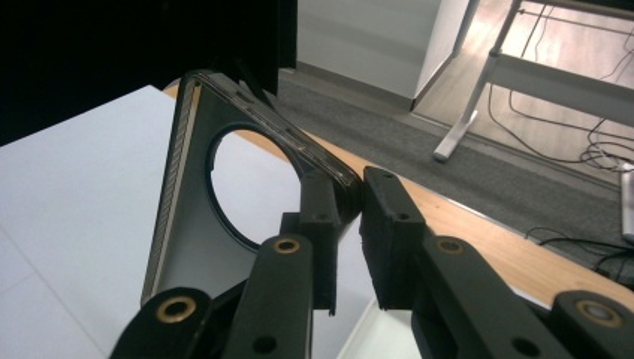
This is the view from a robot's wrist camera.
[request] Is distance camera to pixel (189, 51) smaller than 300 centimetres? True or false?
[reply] True.
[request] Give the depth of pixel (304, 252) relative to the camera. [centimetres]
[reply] About 6.8 centimetres.
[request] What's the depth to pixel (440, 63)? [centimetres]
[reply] About 195.9 centimetres.
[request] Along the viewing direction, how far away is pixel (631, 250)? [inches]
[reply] About 46.1 inches.
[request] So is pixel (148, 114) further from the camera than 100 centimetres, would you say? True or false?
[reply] False.
